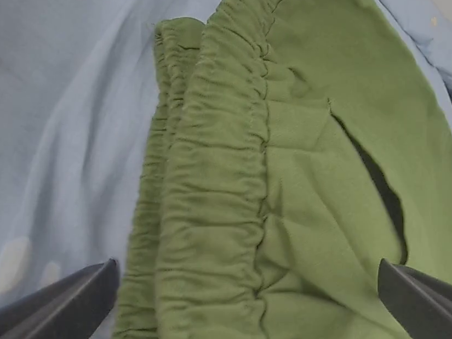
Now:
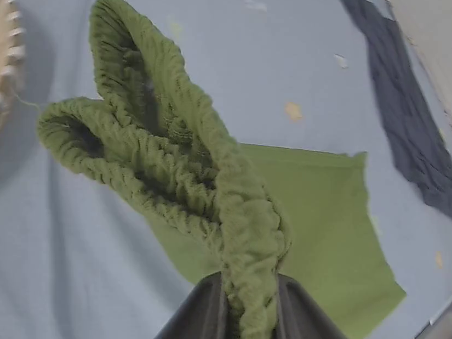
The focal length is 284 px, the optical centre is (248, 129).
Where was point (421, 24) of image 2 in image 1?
out of view
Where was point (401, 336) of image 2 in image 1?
out of view
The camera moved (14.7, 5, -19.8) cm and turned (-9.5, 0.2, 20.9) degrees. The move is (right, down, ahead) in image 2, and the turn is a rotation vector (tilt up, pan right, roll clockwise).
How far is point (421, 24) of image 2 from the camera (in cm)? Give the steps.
Same point in image 1: out of view, so can't triangulate
Depth ≈ 96.3 cm
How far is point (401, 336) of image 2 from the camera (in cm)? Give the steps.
Same point in image 1: out of view, so can't triangulate
Depth ≈ 36.8 cm
